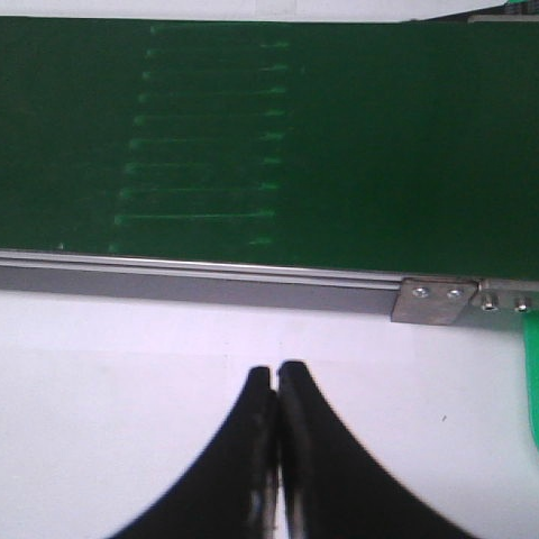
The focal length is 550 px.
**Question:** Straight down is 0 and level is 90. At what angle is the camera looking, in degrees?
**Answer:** 21 degrees

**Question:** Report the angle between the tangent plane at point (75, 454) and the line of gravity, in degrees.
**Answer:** 90 degrees

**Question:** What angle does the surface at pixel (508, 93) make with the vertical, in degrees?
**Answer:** 89 degrees

